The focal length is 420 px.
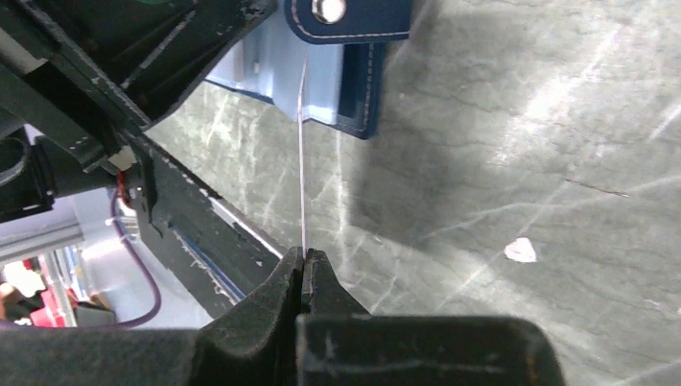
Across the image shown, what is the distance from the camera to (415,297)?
18.0 centimetres

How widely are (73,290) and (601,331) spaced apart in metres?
1.20

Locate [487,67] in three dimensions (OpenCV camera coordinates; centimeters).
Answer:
(4.6, -3.9, 13.2)

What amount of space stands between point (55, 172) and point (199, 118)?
19.4 centimetres

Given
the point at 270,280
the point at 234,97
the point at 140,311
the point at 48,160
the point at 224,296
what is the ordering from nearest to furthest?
the point at 270,280 → the point at 234,97 → the point at 224,296 → the point at 48,160 → the point at 140,311

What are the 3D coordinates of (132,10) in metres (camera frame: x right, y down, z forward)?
(-0.075, -0.066, 0.148)

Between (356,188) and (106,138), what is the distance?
104 millimetres

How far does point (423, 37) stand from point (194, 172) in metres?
0.22

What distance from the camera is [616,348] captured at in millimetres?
126

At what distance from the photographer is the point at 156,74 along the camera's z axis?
167mm

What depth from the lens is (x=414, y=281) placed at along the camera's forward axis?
0.582 feet

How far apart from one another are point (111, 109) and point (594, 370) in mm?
189

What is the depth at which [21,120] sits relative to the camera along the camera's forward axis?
0.14m

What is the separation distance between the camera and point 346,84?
16.6 centimetres

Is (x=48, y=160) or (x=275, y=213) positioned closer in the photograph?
(x=275, y=213)

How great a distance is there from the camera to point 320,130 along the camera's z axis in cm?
19.5

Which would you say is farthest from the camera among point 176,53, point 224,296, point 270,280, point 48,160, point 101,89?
point 48,160

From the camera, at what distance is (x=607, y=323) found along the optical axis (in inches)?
4.95

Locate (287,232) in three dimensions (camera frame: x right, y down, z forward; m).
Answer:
(-0.031, 0.023, 0.239)

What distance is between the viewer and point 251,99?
23.0 cm

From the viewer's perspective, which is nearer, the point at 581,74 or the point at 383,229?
the point at 581,74
